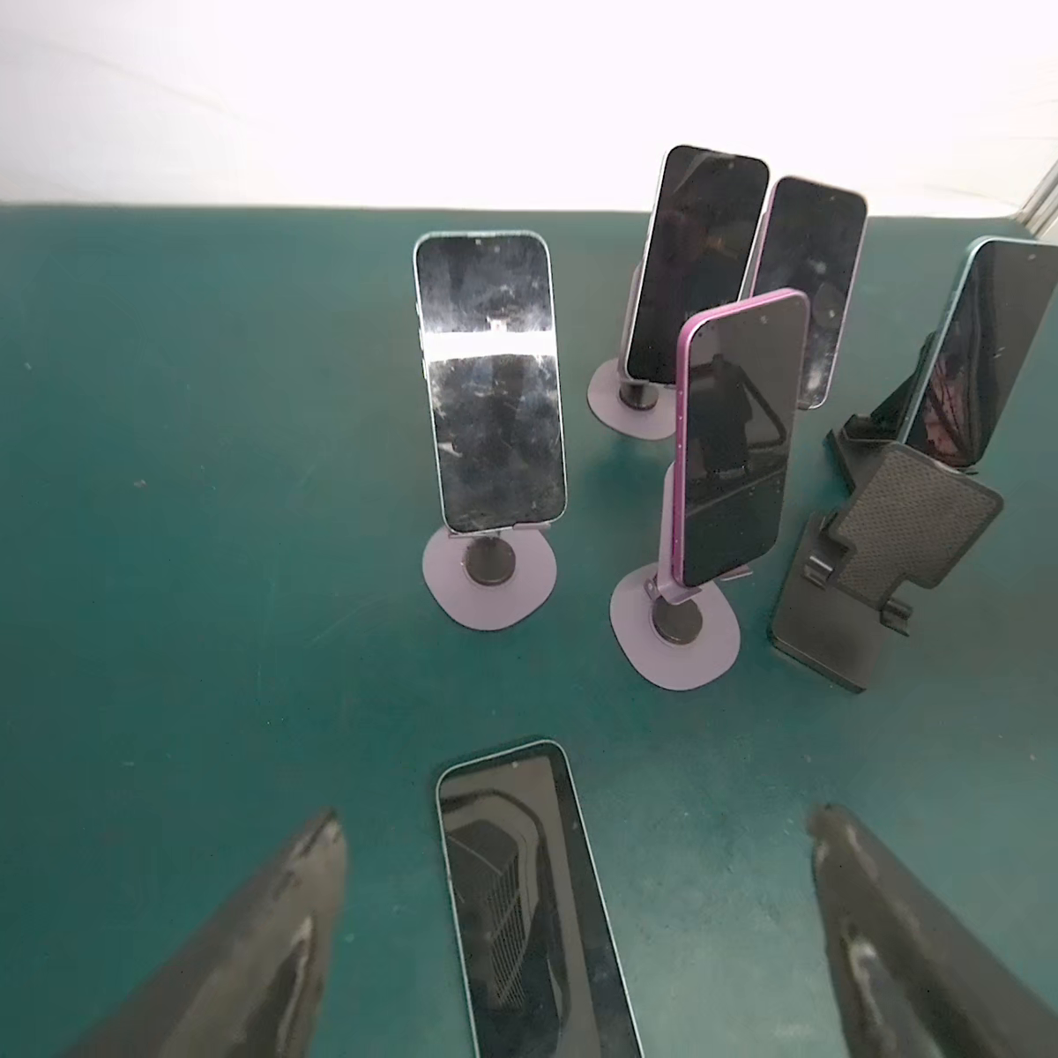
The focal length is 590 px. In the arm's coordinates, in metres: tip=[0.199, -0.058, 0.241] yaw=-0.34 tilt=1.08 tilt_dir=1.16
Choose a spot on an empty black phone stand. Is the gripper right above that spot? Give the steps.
Empty black phone stand: at (882, 560)
Going straight down, the gripper lands at: (500, 918)
Gap right in the image ≈ 0.218 m
Gap up in the image ≈ 0.168 m
Image right, in the arm's axes = (cos(yaw), sin(yaw)) = (cos(-0.34), sin(-0.34)) = (0.943, -0.333)
Image up, in the arm's axes = (-sin(yaw), cos(yaw)) = (0.333, 0.943)
Move = gap right · image right + gap up · image up = 0.218 · (0.943, -0.333) + 0.168 · (0.333, 0.943) = (0.262, 0.086) m
Target = tip + move = (0.199, -0.058) + (0.262, 0.086) = (0.461, 0.028) m
Distance to move = √(0.262² + 0.086²) = 0.276 m
Lined up (within 0.02 m)? 0.276 ≥ 0.02, so no
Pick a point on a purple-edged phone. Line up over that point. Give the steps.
Purple-edged phone: at (733, 438)
Going straight down, the gripper lands at: (500, 918)
Gap right in the image ≈ 0.096 m
Gap up in the image ≈ 0.181 m
Image right, in the arm's axes = (cos(yaw), sin(yaw)) = (cos(-0.34), sin(-0.34)) = (0.943, -0.333)
Image up, in the arm's axes = (-sin(yaw), cos(yaw)) = (0.333, 0.943)
Move = gap right · image right + gap up · image up = 0.096 · (0.943, -0.333) + 0.181 · (0.333, 0.943) = (0.151, 0.139) m
Target = tip + move = (0.199, -0.058) + (0.151, 0.139) = (0.350, 0.081) m
Distance to move = √(0.151² + 0.139²) = 0.205 m
Lined up already (within 0.02 m)? 0.205 ≥ 0.02, so no
